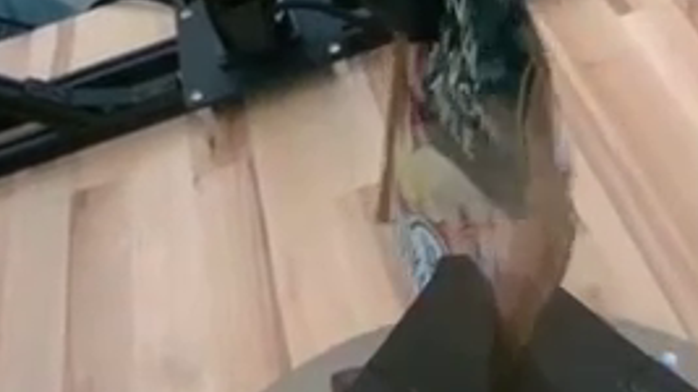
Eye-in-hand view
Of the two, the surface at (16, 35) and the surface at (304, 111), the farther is the surface at (16, 35).
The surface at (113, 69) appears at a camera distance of 27 inches.
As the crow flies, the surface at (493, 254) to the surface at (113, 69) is 25 inches.
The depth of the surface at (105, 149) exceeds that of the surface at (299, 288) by 5 inches.
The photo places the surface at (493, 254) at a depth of 4 inches.
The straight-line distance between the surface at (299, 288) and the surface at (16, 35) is 17 inches.
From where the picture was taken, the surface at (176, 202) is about 23 inches away.
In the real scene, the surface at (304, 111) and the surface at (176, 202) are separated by 4 inches, point to point.
